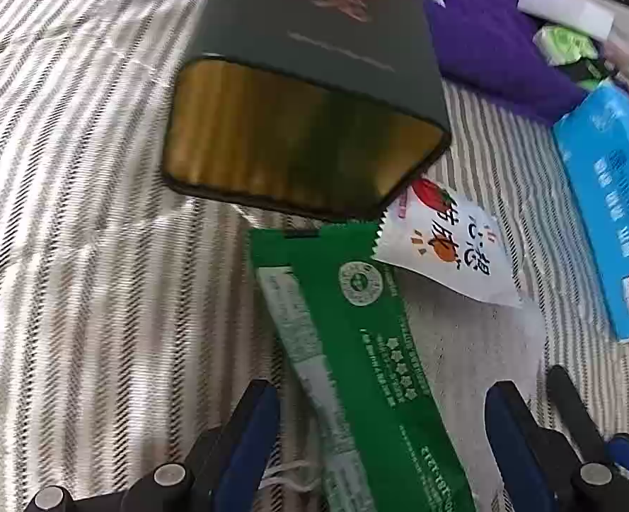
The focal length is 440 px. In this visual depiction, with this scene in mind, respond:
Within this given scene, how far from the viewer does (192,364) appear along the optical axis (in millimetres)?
125

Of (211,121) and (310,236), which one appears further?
(310,236)

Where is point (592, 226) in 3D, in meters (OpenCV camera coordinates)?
(0.167, -0.020, 0.225)

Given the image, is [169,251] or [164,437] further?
[169,251]

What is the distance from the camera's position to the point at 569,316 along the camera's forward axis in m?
0.196

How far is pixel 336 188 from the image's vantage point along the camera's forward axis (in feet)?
0.474

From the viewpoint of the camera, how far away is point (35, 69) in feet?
0.463

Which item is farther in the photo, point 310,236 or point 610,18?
point 610,18

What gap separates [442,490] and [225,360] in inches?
3.29

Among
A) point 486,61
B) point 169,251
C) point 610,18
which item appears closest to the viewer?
point 169,251

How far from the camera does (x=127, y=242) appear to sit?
13.2 centimetres

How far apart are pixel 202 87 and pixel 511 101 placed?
0.717ft

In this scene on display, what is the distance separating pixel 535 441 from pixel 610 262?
0.607 feet

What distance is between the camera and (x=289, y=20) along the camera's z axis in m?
0.106

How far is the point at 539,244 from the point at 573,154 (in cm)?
8.6

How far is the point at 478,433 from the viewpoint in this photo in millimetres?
151

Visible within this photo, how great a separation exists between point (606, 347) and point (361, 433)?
0.551ft

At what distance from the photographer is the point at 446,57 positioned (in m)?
0.216

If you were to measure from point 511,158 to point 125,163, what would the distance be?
202 mm

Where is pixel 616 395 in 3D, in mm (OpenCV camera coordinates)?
(168, 78, 192)

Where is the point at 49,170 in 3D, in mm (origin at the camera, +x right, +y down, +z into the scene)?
(-93, -30, 130)

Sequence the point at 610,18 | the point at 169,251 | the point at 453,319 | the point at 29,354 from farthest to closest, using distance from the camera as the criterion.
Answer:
1. the point at 610,18
2. the point at 453,319
3. the point at 169,251
4. the point at 29,354

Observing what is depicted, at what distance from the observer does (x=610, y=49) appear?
40.4cm
